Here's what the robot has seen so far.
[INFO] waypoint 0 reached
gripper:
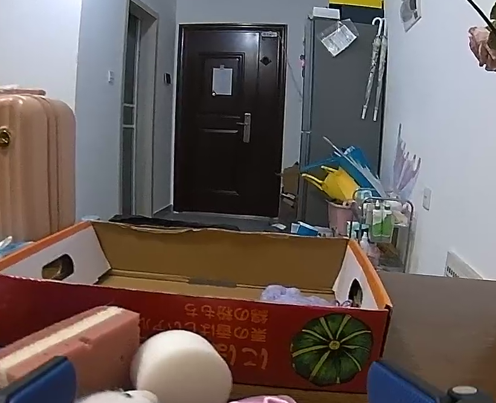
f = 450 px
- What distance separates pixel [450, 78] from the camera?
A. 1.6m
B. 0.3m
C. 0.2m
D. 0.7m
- A
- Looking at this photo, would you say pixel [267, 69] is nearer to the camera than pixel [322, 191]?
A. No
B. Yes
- A
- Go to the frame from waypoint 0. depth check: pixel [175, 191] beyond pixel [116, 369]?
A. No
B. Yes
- B
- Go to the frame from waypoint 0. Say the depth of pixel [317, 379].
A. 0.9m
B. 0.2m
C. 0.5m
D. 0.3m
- D
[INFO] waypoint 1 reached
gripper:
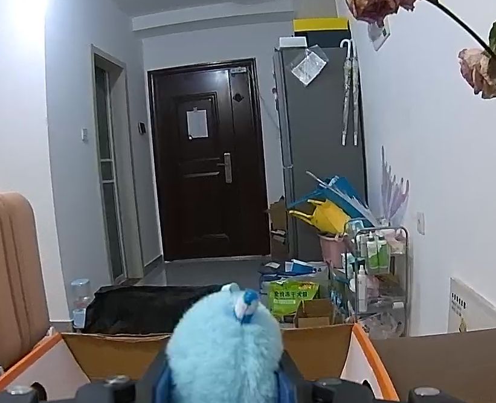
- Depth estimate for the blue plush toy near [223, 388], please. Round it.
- 0.1m
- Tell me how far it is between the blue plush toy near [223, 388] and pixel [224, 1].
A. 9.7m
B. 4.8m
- B
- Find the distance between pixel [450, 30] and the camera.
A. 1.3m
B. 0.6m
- A
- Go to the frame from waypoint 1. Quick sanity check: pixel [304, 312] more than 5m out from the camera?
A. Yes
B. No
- B
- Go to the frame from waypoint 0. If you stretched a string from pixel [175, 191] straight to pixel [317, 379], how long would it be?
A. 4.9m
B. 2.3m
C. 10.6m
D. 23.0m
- A
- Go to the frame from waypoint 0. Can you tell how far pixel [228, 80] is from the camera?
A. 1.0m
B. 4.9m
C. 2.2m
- B
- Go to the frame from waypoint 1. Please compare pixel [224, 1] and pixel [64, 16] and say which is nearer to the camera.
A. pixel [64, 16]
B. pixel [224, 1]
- A
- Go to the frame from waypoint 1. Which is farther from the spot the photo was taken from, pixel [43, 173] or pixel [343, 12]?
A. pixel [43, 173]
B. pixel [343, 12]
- B
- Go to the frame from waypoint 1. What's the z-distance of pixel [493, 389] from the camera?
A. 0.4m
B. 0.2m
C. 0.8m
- A
